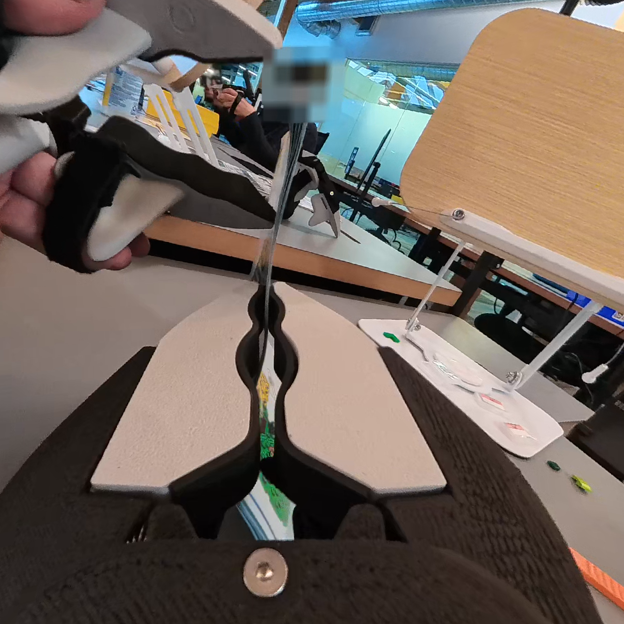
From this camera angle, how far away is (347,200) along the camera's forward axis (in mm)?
2493

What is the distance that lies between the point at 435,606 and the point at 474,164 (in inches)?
17.60

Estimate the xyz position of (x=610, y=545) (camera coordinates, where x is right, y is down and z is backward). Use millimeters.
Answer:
(219, 175, -315)

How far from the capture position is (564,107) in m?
0.41

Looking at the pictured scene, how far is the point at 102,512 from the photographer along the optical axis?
0.187ft

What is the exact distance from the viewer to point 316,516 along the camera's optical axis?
7.6 centimetres

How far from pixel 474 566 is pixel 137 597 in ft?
0.15

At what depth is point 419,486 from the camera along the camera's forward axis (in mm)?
67

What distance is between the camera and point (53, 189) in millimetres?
145

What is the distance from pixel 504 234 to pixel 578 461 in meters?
0.24

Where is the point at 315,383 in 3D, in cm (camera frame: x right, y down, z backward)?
(0.0, 1.6, -8.6)

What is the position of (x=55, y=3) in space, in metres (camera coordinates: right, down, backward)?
(-0.066, -0.078, -0.088)

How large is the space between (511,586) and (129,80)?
1111mm

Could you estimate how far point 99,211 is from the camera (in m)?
0.14

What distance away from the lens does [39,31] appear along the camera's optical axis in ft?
0.30

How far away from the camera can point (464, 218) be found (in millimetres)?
404
